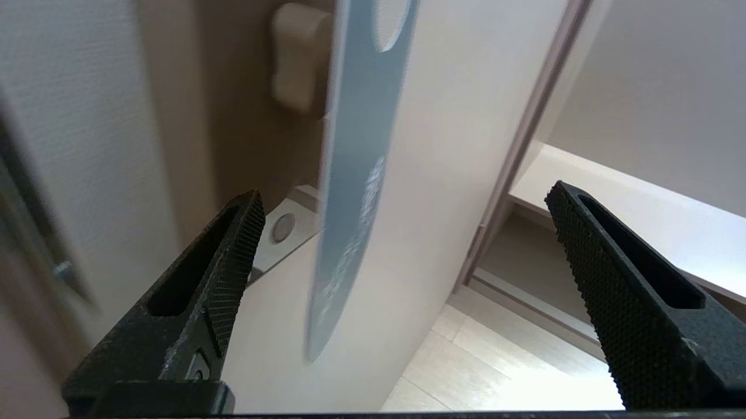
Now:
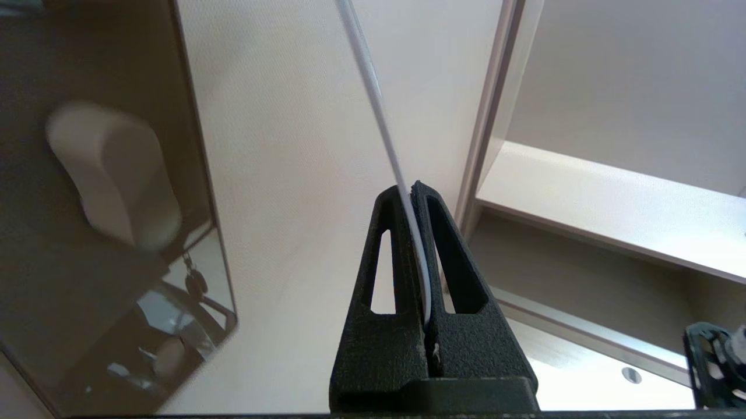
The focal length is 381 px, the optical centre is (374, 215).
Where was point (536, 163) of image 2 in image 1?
[573, 170]
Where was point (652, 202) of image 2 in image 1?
[688, 225]
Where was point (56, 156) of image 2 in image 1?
[273, 37]
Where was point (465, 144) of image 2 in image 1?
[509, 138]
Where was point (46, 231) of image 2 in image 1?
[249, 96]
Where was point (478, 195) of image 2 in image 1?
[511, 192]
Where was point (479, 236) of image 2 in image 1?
[504, 236]
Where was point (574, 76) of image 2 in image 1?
[626, 88]
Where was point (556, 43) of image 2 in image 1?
[613, 53]
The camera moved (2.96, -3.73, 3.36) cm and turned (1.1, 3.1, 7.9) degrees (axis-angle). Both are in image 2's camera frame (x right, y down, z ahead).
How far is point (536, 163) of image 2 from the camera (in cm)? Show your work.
Match in image 1: (573, 170)
Lens distortion: small
Without the rotation = (573, 170) rotated by (-1.1, -3.1, -7.9) degrees = (540, 154)
Parallax in y = 154 - 163 = -9 px, too small to triangulate
Estimated depth: about 129.9 cm
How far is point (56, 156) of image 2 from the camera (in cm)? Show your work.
Match in image 1: (273, 37)
Lens distortion: small
Without the rotation = (273, 37) rotated by (-1.1, -3.1, -7.9) degrees = (228, 60)
Parallax in x = 228 - 56 = 172 px
Pixels from centre = 228 - 374 = -146 px
Depth = (focal length * move right - pixels from centre * move ahead) / parallax = (381 * 2.96 - (-146) * 3.36) / 172 = (1127.76 - (-490.56)) / 172 = 1618.32 / 172 = 9.4 cm
